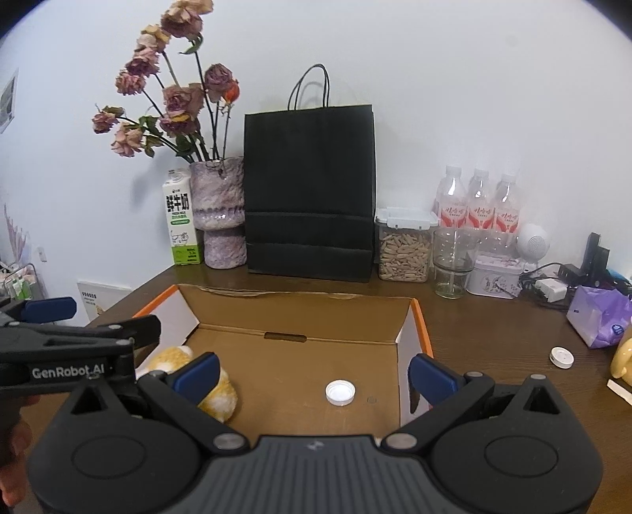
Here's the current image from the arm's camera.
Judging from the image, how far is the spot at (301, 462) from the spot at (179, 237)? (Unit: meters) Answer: Around 0.686 meters, point to point.
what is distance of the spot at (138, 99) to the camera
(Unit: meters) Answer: 0.605 meters.
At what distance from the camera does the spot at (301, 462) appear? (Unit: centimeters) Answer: Looks like 5.0 centimeters.
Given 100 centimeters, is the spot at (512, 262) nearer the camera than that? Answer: yes
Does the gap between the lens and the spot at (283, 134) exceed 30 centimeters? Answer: yes
